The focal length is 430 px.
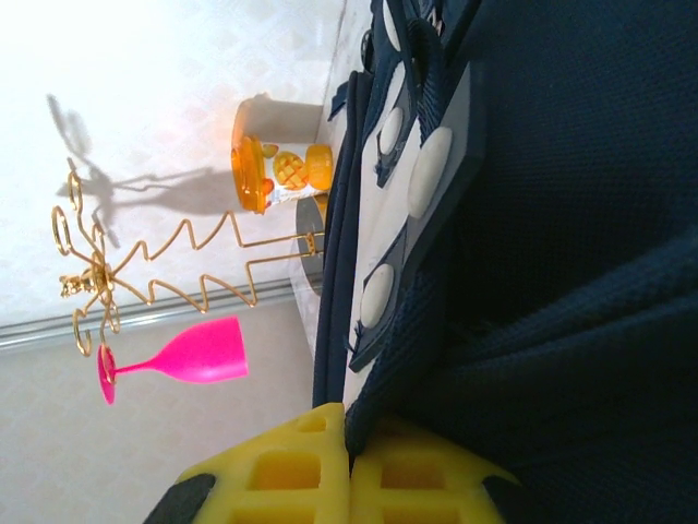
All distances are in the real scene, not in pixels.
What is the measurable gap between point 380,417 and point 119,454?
80.8 centimetres

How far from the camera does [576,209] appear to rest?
8.2 centimetres

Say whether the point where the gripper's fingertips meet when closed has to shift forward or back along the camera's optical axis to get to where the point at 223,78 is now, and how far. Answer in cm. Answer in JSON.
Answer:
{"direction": "forward", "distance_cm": 36.5}

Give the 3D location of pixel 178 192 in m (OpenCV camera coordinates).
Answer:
(-0.233, -0.100, 0.585)

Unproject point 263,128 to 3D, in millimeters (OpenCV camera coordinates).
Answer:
(-108, -173, 540)

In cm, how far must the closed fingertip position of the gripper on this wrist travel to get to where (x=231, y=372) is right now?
49.5

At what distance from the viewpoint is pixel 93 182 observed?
51.7cm

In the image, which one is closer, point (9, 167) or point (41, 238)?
point (9, 167)

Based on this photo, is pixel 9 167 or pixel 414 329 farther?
pixel 9 167

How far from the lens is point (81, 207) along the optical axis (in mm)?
531

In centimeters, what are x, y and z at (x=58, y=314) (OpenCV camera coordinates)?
(-50.7, 8.6, 74.3)

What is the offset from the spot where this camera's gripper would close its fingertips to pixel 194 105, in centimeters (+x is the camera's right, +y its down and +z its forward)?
(-17.1, -21.4, 38.0)

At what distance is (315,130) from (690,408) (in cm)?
55.5

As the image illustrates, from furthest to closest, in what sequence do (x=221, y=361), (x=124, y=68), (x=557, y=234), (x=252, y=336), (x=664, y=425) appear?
(x=252, y=336) > (x=221, y=361) > (x=124, y=68) > (x=557, y=234) > (x=664, y=425)

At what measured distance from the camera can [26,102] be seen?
39.8cm

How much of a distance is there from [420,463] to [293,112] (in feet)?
1.72

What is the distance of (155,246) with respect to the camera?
67.2cm

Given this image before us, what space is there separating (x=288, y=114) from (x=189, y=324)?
0.50 m

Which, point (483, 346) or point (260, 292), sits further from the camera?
point (260, 292)

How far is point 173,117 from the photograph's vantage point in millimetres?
478

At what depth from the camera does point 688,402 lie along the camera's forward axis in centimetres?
6.0

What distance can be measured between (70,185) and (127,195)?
0.08 metres

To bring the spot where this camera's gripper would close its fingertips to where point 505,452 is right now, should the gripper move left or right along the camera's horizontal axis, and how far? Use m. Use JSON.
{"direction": "right", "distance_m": 0.027}

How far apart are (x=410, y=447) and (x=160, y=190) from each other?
57.8 cm

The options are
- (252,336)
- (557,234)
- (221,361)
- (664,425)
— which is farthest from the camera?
(252,336)

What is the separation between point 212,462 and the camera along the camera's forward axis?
6.8 centimetres

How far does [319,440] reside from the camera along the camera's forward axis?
0.244ft
